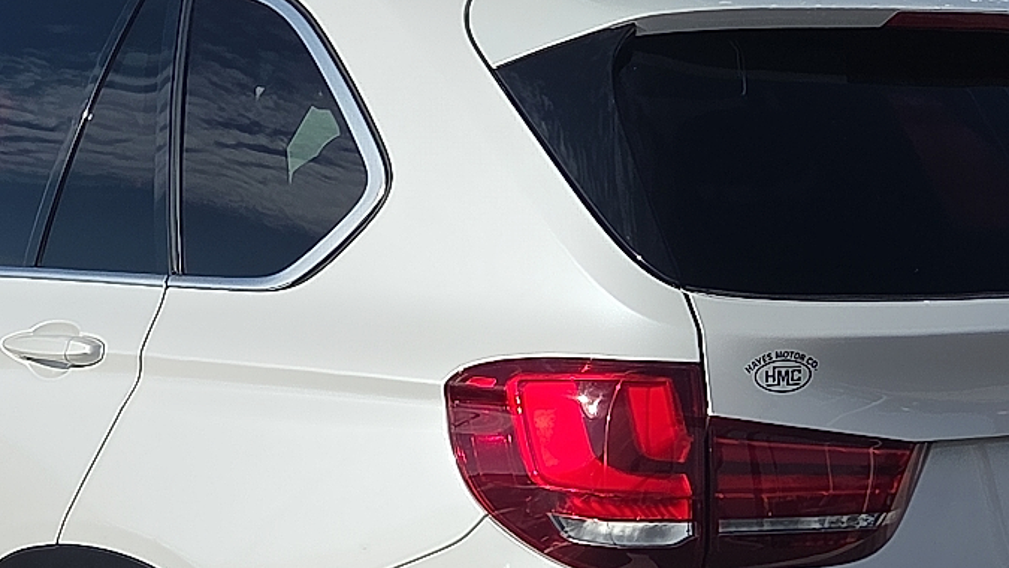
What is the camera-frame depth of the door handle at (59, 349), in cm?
335.7
